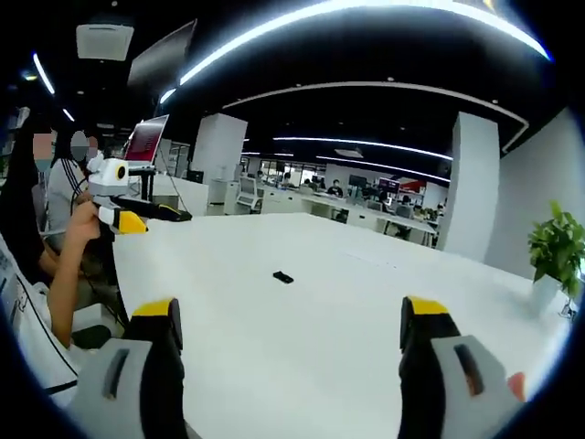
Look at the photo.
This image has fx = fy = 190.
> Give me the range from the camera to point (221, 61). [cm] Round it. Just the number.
228
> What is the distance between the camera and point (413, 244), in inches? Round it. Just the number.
36
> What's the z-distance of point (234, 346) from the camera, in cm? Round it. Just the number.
18
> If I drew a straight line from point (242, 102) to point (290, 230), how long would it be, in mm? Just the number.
4394
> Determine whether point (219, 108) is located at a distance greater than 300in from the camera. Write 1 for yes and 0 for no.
0
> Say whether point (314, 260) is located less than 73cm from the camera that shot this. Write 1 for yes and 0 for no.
1
